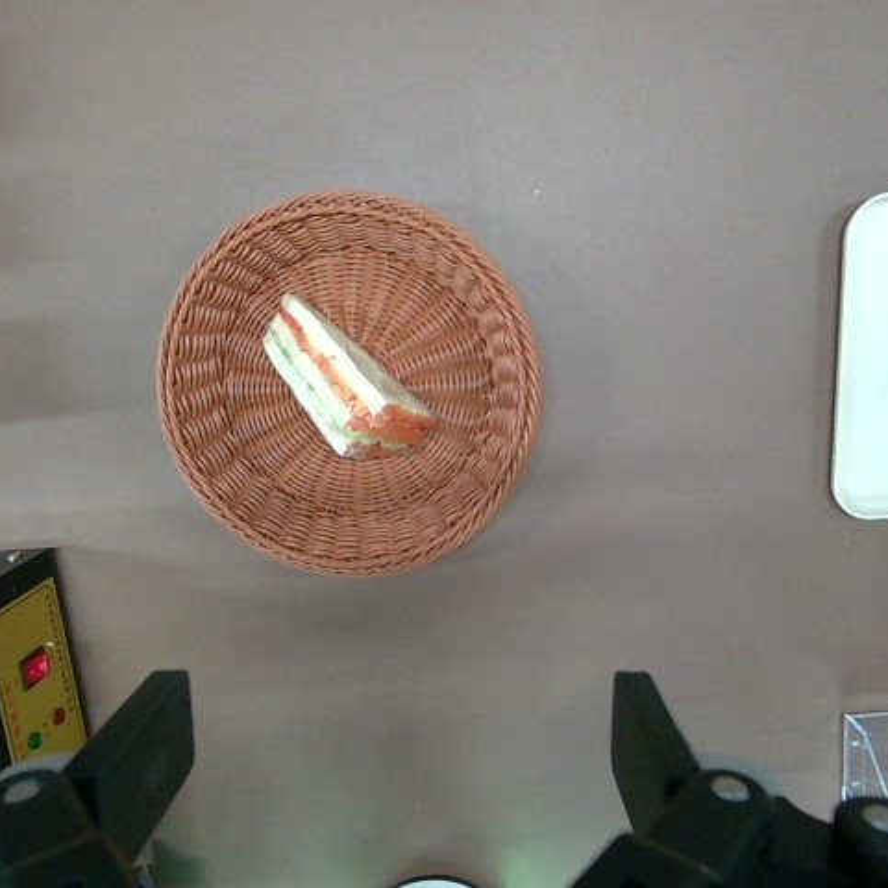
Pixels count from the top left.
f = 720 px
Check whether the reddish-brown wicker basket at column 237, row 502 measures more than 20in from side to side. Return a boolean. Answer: false
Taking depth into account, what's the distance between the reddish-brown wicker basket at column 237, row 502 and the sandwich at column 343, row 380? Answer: 15.9cm
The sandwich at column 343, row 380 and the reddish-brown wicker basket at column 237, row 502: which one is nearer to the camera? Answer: the sandwich
